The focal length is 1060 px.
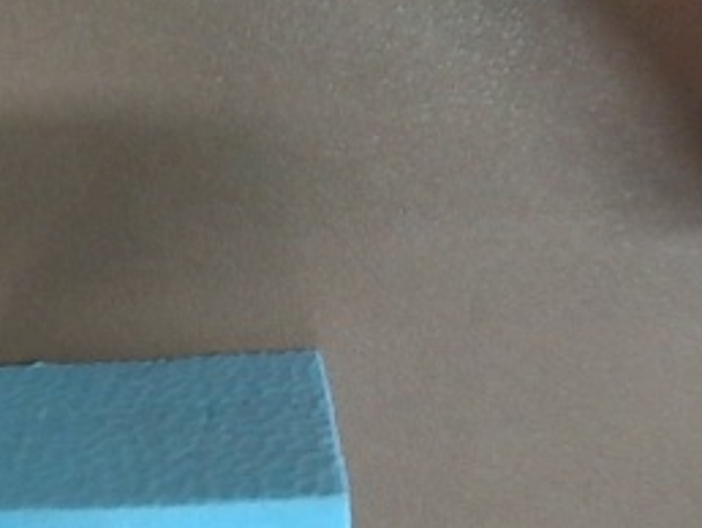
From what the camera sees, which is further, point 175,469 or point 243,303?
point 243,303

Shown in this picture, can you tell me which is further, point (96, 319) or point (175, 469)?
point (96, 319)

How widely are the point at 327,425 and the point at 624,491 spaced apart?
6.8 cm

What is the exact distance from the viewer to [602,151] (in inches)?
6.88

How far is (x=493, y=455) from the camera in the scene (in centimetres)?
18.3

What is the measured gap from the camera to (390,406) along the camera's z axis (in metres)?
0.180

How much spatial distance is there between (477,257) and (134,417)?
0.063 metres

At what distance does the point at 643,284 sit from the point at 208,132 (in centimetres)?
7.6

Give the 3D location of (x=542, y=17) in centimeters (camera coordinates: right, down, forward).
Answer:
(3.0, -3.9, 17.0)

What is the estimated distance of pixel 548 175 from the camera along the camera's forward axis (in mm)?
175

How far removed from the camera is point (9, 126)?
166mm

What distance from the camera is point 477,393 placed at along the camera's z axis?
7.11 inches

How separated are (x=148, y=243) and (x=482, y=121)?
5.8 centimetres

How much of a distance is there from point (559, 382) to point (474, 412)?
0.049ft

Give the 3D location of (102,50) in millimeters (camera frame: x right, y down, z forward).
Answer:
(-40, -34, 165)

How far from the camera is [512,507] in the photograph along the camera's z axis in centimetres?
18.5

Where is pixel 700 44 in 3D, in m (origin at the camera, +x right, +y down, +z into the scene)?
(0.054, -0.034, 0.173)

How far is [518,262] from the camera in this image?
17.7 centimetres

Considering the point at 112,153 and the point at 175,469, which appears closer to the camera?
the point at 175,469

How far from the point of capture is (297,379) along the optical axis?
16.2 centimetres

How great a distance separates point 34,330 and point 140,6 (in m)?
0.056
